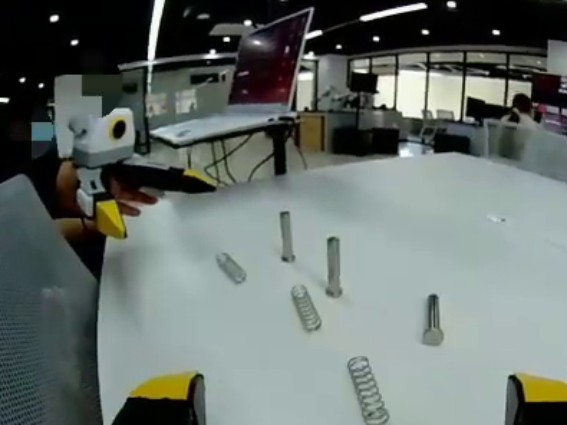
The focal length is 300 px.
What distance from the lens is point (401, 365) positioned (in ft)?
0.615

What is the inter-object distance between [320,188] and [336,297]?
1.274 feet

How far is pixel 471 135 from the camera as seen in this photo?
4.033 m

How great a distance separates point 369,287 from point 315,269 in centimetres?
6.9

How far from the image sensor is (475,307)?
232 millimetres

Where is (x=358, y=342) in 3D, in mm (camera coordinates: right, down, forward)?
(56, 102, 218)

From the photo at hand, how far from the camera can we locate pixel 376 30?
5.016 metres

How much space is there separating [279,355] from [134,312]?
16.8cm

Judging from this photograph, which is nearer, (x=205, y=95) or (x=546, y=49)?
(x=546, y=49)

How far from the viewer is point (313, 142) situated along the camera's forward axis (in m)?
5.210

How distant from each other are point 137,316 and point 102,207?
112 mm

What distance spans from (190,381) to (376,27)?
6267mm

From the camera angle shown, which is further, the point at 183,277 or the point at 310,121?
the point at 310,121

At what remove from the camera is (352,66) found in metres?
5.493

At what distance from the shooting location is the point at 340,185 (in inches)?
25.69

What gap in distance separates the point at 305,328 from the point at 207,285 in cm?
13.0

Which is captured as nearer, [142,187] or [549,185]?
[142,187]

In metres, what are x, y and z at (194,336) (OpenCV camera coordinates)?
(-0.081, 0.104, 0.242)

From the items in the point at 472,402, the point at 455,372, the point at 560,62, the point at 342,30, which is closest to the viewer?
the point at 472,402

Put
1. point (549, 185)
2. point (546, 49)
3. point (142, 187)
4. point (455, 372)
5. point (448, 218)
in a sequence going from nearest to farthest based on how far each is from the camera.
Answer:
point (455, 372) → point (142, 187) → point (448, 218) → point (549, 185) → point (546, 49)

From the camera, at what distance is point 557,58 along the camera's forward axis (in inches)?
103.84

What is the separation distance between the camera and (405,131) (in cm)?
537.4

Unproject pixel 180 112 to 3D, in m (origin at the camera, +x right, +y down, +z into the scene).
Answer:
(-2.007, -1.889, 5.337)
